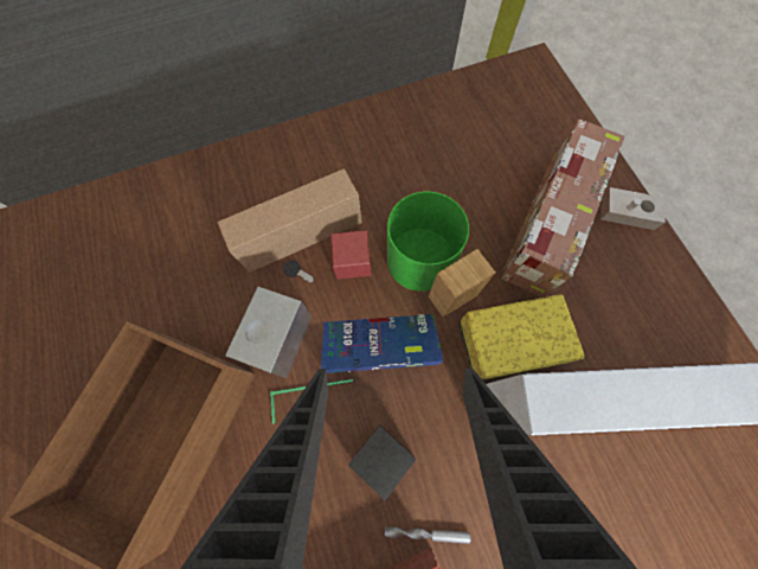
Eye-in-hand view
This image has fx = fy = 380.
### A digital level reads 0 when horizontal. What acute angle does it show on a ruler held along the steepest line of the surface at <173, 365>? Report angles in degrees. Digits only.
0

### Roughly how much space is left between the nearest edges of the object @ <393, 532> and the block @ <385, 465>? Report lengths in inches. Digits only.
1.1

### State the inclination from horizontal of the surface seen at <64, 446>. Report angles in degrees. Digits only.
90

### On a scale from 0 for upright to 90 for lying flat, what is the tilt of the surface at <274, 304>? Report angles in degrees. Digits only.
90

